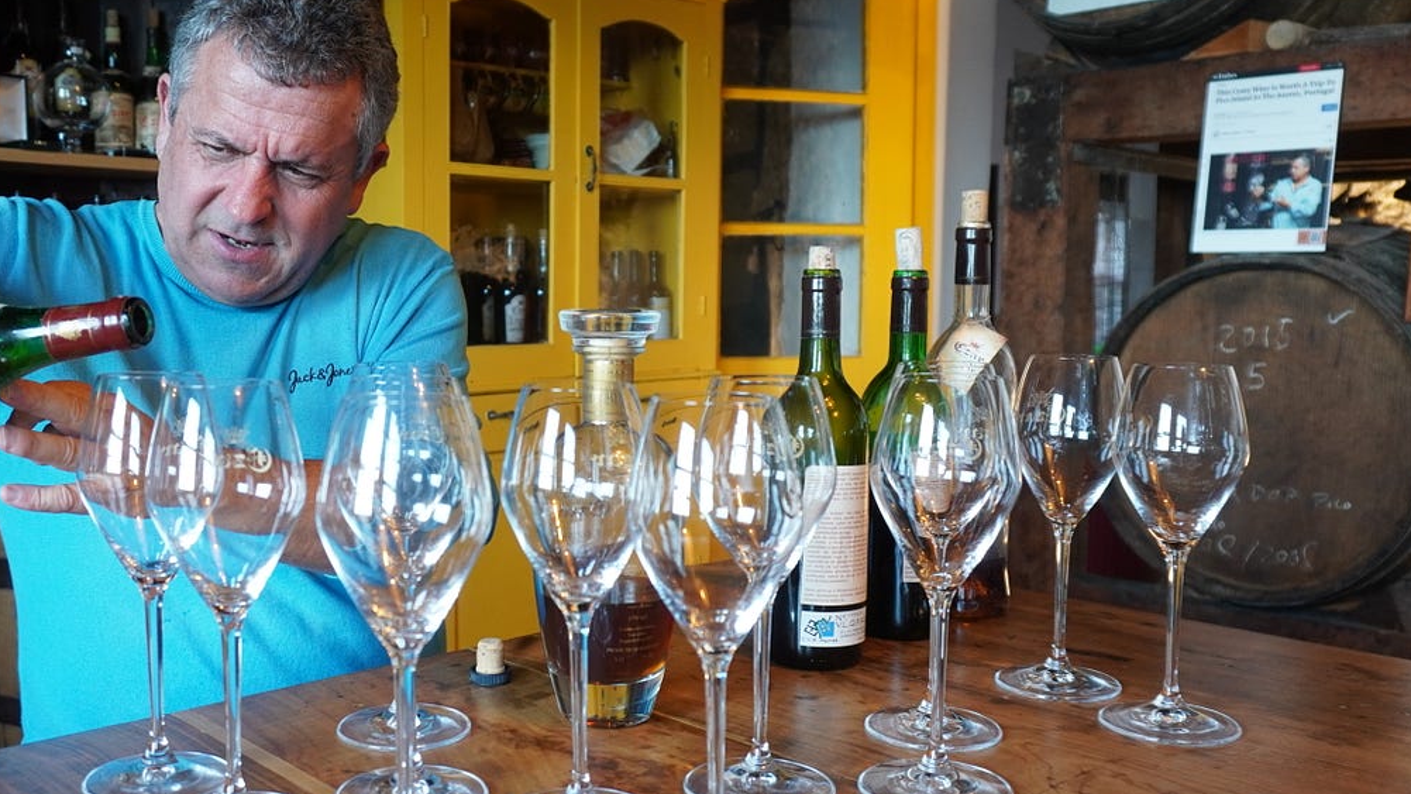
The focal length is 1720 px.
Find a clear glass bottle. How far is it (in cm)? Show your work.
Position in the image: (839, 533)
Opposite edges: (828, 664), (830, 250)
Size in the image = √((830 - 828)² + (664 - 250)²) = 414 px
True size ≈ 27.7 cm
Depth = focal length × true size / size in the image = 1720 × 27.7 / 414 = 115.1 cm
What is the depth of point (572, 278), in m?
2.899
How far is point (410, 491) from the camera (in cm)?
83.4
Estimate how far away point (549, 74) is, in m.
2.864
